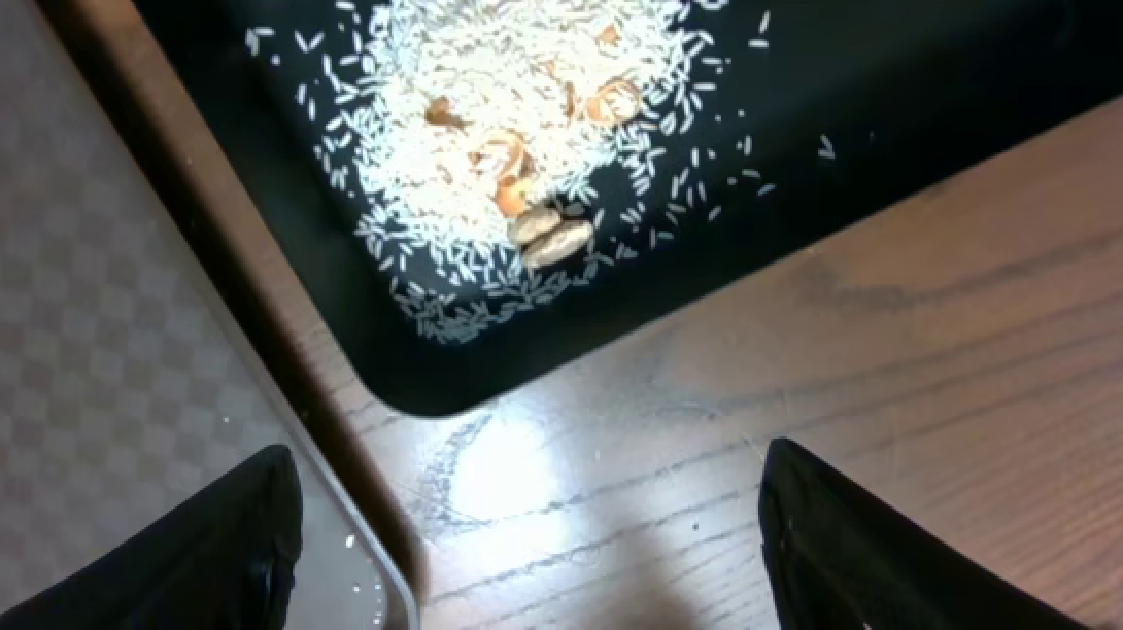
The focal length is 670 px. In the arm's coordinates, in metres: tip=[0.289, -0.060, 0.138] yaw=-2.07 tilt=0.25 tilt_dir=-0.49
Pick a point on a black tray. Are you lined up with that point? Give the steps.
Black tray: at (973, 5)
Where the gripper would land: (519, 280)
Gap right in the image ≈ 0.150 m
Gap up in the image ≈ 0.095 m
Image right, in the arm's axes = (cos(yaw), sin(yaw)) = (cos(-2.07), sin(-2.07)) = (-0.479, -0.878)
Image up, in the arm's axes = (-sin(yaw), cos(yaw)) = (0.878, -0.479)
Move = gap right × image right + gap up × image up = 0.150 × (-0.479, -0.878) + 0.095 × (0.878, -0.479) = (0.012, -0.177) m
New position = tip + move = (0.289, -0.060) + (0.012, -0.177) = (0.301, -0.237) m
Distance to move = √(0.012² + (-0.177)²) = 0.177 m
Lined up (within 0.02 m)? 0.177 ≥ 0.02, so no
